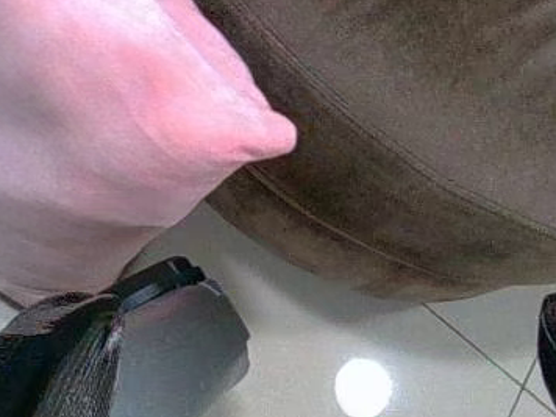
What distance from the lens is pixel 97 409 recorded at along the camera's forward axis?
91mm

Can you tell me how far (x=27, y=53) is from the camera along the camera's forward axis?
327mm

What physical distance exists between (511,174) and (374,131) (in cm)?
9.0

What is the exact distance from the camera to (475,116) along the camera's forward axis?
14.39 inches

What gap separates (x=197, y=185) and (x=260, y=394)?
1.120ft

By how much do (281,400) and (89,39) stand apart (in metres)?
0.433

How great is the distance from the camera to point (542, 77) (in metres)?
0.371

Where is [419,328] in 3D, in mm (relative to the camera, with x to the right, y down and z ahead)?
(161, 138, 718)

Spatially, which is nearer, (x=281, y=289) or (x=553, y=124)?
(x=553, y=124)

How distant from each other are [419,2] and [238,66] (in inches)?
4.09

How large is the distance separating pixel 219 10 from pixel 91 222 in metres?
0.148

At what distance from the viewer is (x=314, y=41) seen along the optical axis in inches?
13.78

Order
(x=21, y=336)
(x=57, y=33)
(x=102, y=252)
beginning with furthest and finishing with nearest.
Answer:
1. (x=102, y=252)
2. (x=57, y=33)
3. (x=21, y=336)

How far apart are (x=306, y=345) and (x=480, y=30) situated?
39.6 centimetres

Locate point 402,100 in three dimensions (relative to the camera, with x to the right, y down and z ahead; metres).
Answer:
(0.068, -0.059, 0.358)

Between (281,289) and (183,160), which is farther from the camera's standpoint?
(281,289)

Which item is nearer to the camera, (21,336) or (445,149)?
(21,336)

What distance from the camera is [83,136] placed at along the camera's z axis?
13.15 inches

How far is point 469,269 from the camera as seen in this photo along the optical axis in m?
0.483

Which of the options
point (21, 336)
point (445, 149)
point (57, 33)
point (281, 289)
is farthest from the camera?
point (281, 289)

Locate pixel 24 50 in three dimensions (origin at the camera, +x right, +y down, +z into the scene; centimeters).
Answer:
(-12.7, -7.8, 32.8)

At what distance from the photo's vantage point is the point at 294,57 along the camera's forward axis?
355mm

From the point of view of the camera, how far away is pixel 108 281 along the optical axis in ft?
1.769
